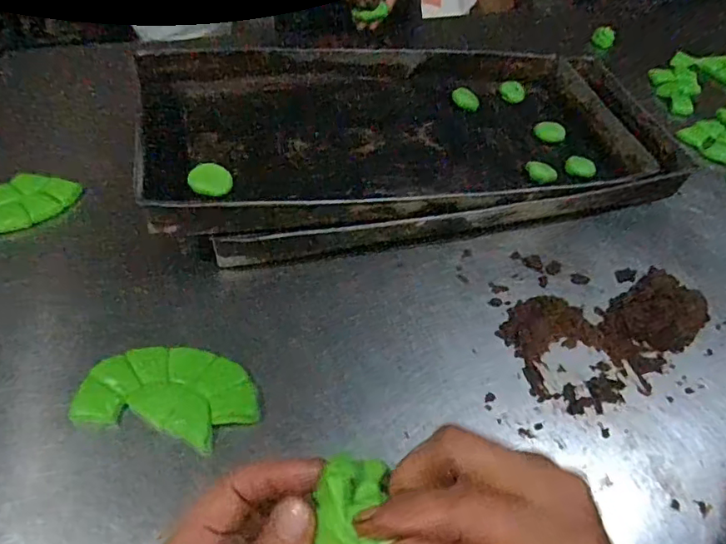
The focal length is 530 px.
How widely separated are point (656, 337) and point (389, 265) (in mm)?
388

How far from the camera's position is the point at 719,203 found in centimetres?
91.2

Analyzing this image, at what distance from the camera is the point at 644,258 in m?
0.838

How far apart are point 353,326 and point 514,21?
7.467ft

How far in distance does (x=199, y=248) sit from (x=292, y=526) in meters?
0.570

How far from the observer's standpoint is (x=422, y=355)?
0.715 metres

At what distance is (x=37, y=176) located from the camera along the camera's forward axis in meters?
0.821

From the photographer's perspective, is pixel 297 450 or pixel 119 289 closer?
pixel 297 450

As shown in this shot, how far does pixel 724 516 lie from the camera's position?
1.975 feet

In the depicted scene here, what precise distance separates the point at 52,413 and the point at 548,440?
58.2cm

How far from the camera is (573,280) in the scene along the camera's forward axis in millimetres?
808

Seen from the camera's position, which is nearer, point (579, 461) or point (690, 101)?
point (579, 461)

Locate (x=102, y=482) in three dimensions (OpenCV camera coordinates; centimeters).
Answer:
(-27.9, 22.5, 57.0)

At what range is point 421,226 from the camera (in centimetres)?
79.7

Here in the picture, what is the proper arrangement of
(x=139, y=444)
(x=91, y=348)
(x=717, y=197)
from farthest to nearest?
(x=717, y=197)
(x=91, y=348)
(x=139, y=444)

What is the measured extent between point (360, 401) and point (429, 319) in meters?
0.158

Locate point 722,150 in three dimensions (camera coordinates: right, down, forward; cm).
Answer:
(69.7, -23.5, 103.1)

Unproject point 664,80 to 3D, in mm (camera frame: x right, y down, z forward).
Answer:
(657, -418, 1157)

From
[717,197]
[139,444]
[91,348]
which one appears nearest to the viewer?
[139,444]

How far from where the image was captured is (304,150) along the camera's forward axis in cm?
85.7

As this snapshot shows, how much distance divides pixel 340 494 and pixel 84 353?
0.559 m

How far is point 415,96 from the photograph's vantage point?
3.242 feet

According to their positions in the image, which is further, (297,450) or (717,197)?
(717,197)
